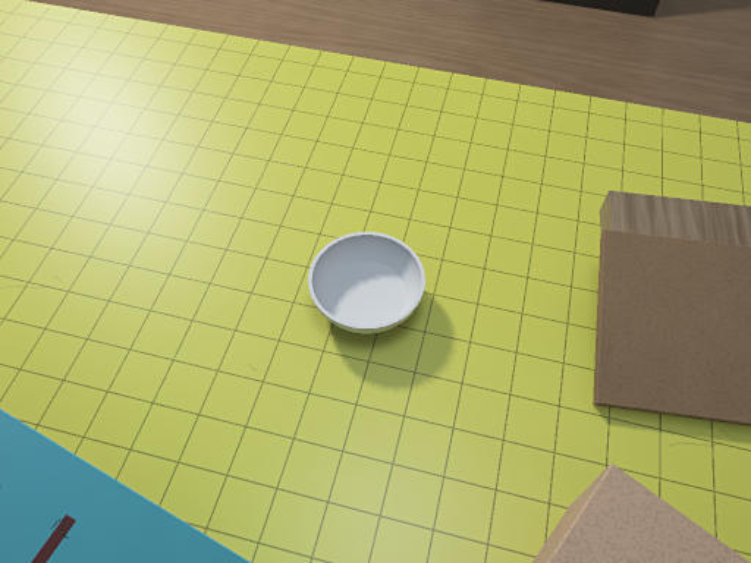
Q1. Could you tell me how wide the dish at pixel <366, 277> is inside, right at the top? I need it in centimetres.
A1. 6

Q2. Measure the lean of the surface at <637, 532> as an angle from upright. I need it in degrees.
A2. 90

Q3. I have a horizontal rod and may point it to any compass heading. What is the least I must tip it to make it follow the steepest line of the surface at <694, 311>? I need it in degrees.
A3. 18

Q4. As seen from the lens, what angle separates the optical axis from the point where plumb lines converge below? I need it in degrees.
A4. 34

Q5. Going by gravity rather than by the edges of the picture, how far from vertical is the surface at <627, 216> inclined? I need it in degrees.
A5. 90

